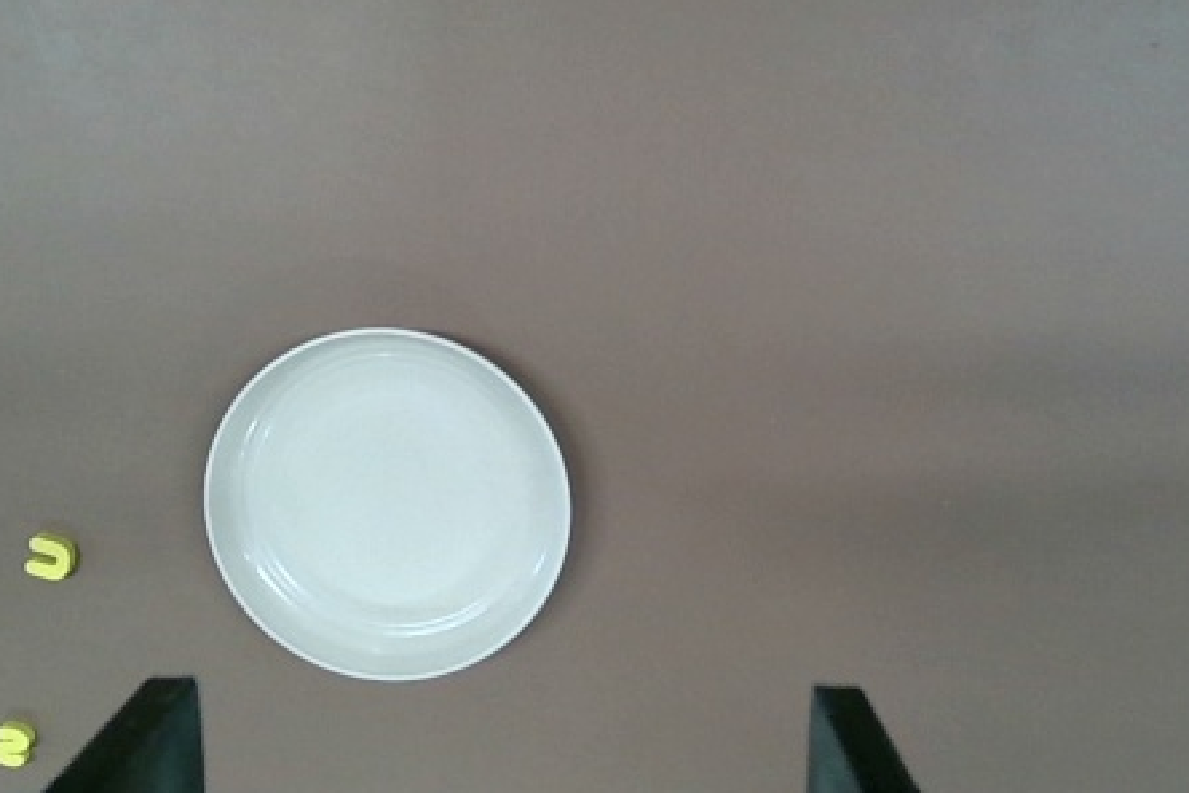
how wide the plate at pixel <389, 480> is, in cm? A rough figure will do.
20 cm.

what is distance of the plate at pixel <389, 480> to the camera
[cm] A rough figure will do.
58 cm.

